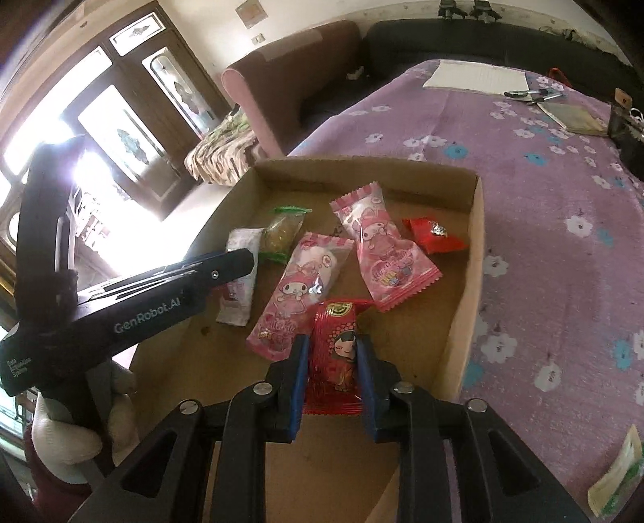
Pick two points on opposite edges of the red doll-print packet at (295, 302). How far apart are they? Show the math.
True size: about 8.9 cm
Endpoints: (266, 357), (331, 236)
Apparent size = sqrt((331 - 266)^2 + (357 - 236)^2) = 137 px
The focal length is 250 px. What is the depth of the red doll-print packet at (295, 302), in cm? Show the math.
Depth = focal length * true size / apparent size = 250 * 8.9 / 137 = 16.2 cm
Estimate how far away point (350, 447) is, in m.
0.109
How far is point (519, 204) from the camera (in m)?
0.143
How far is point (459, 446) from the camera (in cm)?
5.5
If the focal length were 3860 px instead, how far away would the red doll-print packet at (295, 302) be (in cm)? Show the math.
Depth = focal length * true size / apparent size = 3860 * 8.9 / 137 = 250.8 cm
